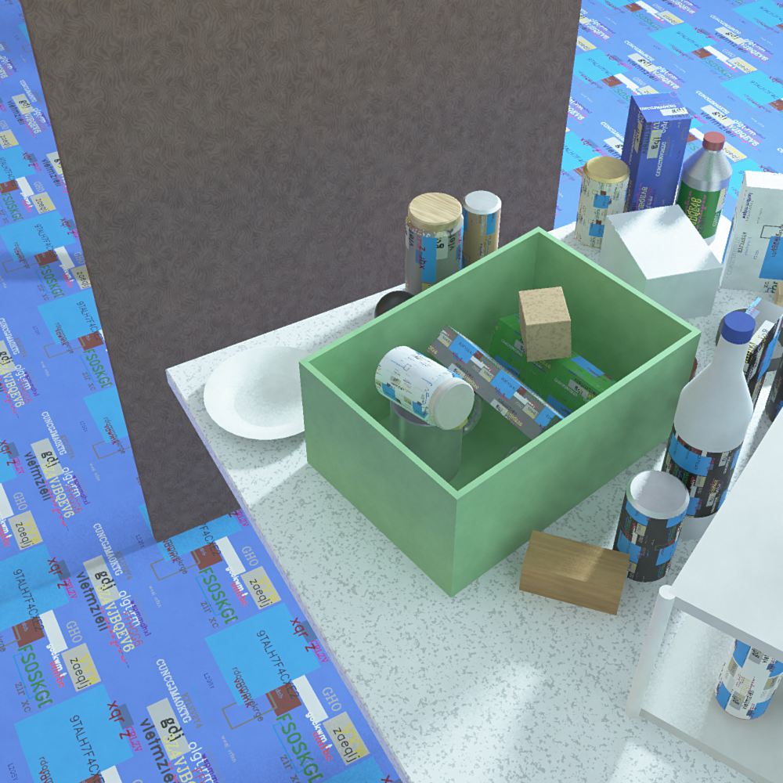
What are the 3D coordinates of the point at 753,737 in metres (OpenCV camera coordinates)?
(0.355, 0.339, 1.107)

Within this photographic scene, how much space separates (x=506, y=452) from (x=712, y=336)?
365 millimetres

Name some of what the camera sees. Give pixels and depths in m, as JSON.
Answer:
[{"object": "can", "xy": [651, 524], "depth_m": 1.177}, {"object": "bottle", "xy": [705, 185], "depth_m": 1.598}]

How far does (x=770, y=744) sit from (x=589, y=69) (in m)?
2.756

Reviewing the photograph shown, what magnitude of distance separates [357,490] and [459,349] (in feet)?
0.664

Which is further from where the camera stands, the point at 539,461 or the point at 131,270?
the point at 131,270

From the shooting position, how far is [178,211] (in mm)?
1742

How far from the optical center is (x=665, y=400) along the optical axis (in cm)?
133.1

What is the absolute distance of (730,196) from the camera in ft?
9.927

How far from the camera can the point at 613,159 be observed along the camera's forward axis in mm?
1622

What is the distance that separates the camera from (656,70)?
11.445 feet

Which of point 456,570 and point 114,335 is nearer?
point 456,570

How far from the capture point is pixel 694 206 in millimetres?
1626

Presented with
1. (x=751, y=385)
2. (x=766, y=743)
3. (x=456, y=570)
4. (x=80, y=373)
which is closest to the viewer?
(x=766, y=743)

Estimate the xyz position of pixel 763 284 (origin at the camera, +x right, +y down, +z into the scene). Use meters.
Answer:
(0.525, -0.151, 1.591)

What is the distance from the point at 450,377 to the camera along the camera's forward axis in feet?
4.003

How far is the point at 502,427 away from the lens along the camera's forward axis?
1.413 metres

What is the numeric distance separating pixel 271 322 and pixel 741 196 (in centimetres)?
84.1
